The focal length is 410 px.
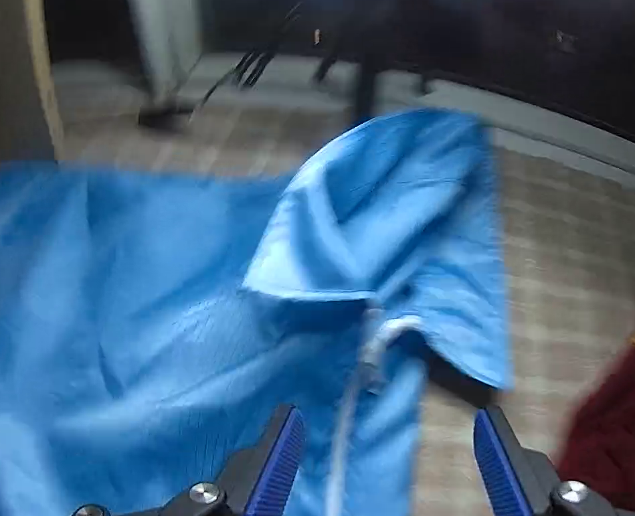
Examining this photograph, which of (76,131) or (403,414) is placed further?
(76,131)

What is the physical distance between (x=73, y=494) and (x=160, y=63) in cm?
40.2

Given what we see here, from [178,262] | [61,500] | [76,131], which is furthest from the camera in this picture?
[76,131]

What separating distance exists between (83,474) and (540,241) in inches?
14.51

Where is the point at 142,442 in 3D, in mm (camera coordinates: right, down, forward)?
(-103, 99, 202)

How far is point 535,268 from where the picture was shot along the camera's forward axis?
28.2 centimetres

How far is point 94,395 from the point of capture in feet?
0.726

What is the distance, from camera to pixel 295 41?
0.399 m

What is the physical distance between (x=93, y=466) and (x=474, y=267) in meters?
0.279

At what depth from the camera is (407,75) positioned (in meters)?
0.390

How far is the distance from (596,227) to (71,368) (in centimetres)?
43.2

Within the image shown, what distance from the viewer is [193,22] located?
375 millimetres

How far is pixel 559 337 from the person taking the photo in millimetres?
249

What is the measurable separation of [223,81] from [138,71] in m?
0.117

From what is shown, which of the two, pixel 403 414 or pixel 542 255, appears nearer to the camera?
pixel 403 414

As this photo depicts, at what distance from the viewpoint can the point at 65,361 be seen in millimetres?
236

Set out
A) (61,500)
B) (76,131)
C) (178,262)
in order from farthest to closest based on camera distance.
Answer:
(76,131) → (178,262) → (61,500)

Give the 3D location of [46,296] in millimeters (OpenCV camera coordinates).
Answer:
(-211, 21, 267)

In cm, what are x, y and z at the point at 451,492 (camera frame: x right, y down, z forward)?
(7.3, 13.2, 19.7)

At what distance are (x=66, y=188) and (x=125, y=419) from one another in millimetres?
232

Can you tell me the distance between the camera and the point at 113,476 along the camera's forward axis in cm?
19.7

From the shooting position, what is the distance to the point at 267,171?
335mm
